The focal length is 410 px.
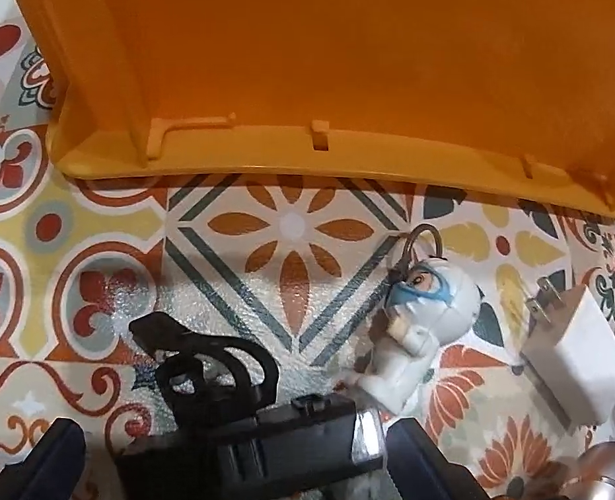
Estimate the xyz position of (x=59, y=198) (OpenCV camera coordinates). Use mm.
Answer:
(-94, -23, 135)

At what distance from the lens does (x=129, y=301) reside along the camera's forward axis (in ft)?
0.413

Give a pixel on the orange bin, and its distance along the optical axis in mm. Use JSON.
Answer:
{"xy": [371, 28], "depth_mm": 95}

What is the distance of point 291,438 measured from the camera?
0.309 ft

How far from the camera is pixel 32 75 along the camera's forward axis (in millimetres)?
156

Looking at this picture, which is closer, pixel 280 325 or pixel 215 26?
pixel 215 26

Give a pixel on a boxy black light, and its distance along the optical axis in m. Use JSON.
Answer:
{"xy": [240, 467], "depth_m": 0.089}

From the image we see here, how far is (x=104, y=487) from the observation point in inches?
4.02

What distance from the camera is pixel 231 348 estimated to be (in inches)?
4.83

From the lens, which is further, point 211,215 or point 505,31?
point 211,215

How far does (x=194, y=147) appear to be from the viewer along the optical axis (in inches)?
5.22

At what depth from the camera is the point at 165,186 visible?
0.144 m

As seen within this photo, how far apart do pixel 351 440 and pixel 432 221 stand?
3.69 inches

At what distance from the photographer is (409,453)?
0.312 ft

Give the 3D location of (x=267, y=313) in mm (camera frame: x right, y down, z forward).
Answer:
(-13, 21, 133)

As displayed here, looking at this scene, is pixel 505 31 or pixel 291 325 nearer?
pixel 505 31

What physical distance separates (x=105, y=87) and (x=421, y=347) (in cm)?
12.1

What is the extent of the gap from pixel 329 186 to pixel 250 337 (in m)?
0.065

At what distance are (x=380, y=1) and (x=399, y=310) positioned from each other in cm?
8.4
